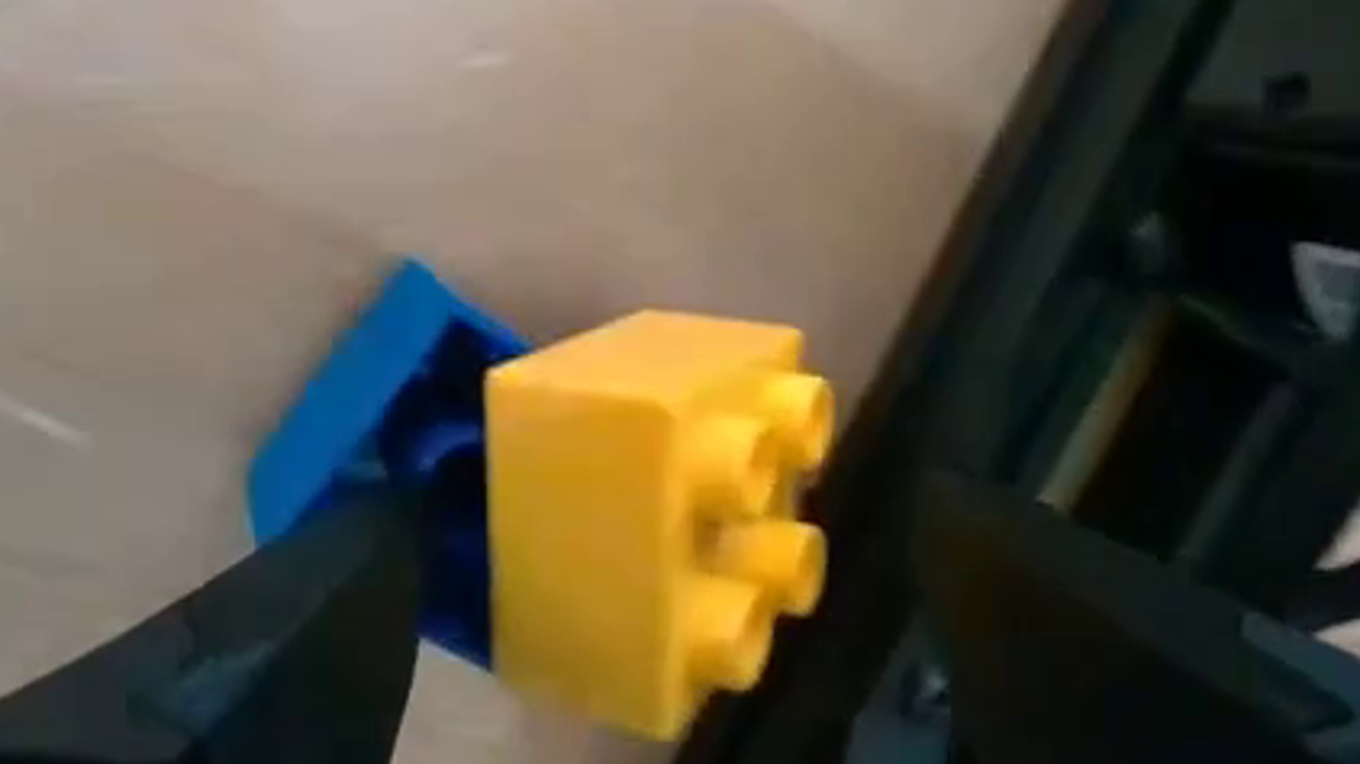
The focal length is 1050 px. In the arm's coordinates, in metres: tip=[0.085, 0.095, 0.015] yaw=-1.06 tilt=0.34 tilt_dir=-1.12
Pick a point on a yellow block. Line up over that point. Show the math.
Yellow block: at (655, 510)
Spot straight below the gripper: (694, 520)
Error right in the picture ≈ -0.011 m
Error up in the picture ≈ 0.012 m
Picture right, in the arm's axes = (cos(yaw), sin(yaw)) = (cos(-1.06), sin(-1.06)) = (0.489, -0.872)
Picture up, in the arm's axes = (-sin(yaw), cos(yaw)) = (0.872, 0.489)
Move = error right × picture right + error up × picture up = -0.011 × (0.489, -0.872) + 0.012 × (0.872, 0.489) = (0.005, 0.015) m
Target = tip + move = (0.085, 0.095) + (0.005, 0.015) = (0.090, 0.110) m
Length of the move = √(0.005² + 0.015²) = 0.016 m
Lined up before the move (within 0.02 m)? 0.016 < 0.02, so yes
